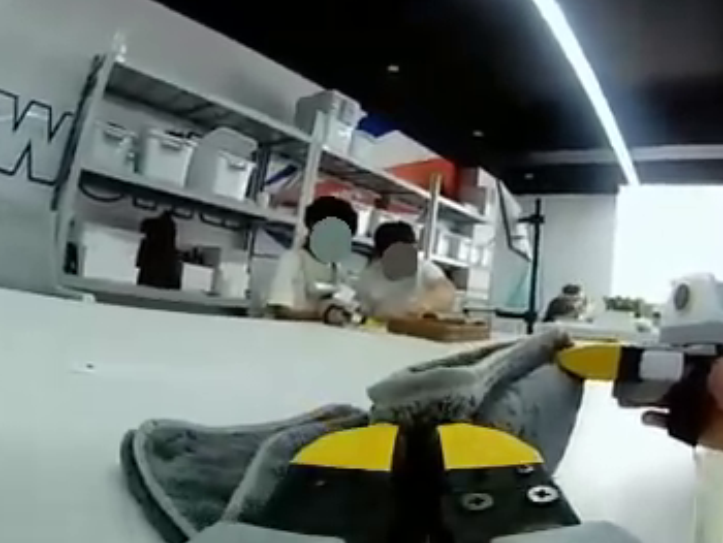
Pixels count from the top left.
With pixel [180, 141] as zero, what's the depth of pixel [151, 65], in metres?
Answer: 0.33 m
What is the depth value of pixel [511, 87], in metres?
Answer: 3.47 m
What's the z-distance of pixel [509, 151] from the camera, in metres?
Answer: 4.81 m
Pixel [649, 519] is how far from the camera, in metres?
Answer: 0.22 m
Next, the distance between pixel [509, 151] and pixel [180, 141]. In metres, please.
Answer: 3.86 m
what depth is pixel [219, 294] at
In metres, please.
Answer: 2.71 m
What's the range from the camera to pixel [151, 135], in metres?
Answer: 2.08 m
